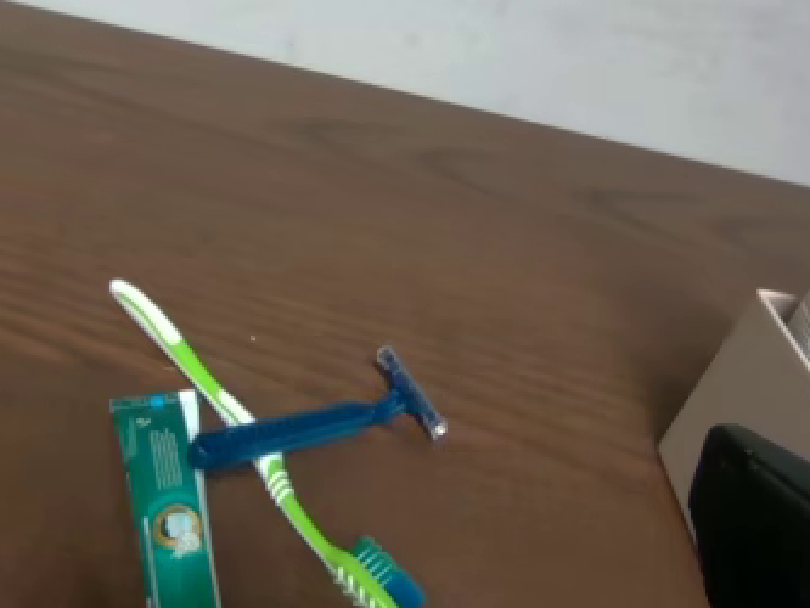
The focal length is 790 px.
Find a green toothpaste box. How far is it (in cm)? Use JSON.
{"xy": [156, 419], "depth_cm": 29.3}
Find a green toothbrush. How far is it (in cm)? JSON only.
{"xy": [368, 575], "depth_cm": 25.8}
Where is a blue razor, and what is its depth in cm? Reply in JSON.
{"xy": [232, 446], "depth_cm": 28.5}
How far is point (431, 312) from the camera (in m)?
0.397
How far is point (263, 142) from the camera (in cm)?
51.1
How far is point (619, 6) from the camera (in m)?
0.563
